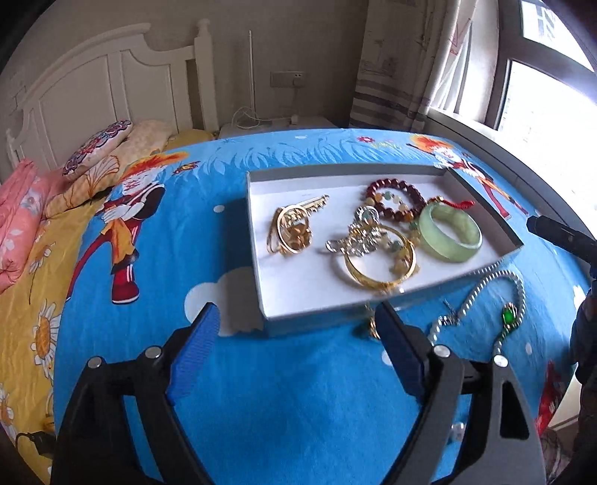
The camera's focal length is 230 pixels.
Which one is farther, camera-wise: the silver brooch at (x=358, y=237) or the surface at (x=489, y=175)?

surface at (x=489, y=175)

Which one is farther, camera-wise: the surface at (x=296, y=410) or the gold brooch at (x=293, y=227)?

gold brooch at (x=293, y=227)

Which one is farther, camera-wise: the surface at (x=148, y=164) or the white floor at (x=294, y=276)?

surface at (x=148, y=164)

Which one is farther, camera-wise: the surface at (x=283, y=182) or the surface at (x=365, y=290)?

surface at (x=283, y=182)

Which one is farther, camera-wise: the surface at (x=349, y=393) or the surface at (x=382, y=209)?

surface at (x=382, y=209)

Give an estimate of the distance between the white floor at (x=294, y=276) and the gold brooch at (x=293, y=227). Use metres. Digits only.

0.044

